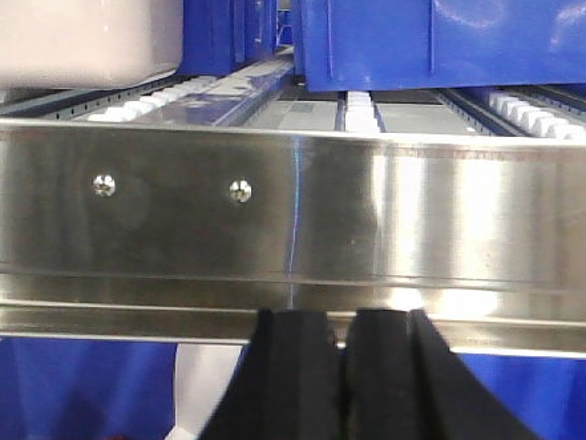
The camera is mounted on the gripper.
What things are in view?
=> Metal rack, screws, white rollers, blue bins, beige container, dark gripper
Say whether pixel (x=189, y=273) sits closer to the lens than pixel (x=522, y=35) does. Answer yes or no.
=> yes
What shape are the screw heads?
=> The screw heads are round.
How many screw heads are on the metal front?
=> Two screw heads
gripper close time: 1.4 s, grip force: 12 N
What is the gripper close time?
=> The gripper close time is 1.4 s.
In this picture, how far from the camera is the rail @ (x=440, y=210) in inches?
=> 10.5 inches
